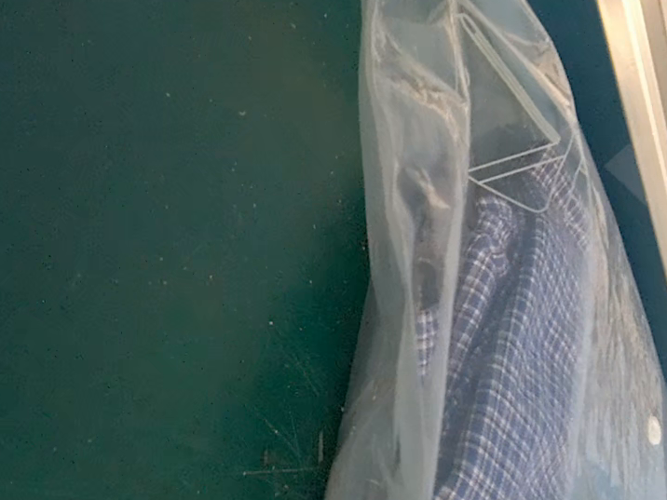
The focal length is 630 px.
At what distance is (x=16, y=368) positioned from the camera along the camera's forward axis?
0.439ft

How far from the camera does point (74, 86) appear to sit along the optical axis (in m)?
0.139

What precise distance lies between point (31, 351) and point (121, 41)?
69mm

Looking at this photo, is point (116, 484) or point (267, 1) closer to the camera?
point (116, 484)

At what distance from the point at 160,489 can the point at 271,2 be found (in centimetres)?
12.8

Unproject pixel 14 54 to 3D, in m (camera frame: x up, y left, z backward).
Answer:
(0.039, 0.067, -0.129)

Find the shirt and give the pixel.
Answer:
(503, 418)

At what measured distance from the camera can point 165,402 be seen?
16.1 centimetres

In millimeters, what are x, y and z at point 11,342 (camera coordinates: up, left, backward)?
(-18, 68, -133)

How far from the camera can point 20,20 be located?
5.08 inches

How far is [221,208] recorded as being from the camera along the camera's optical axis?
17.0 centimetres

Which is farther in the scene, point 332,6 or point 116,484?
point 332,6

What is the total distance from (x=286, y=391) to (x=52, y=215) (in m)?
0.087

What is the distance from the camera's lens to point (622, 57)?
22.8 centimetres

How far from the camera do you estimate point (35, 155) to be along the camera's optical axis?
0.134 m

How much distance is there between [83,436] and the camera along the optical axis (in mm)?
146

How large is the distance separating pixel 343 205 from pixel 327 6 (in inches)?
2.40
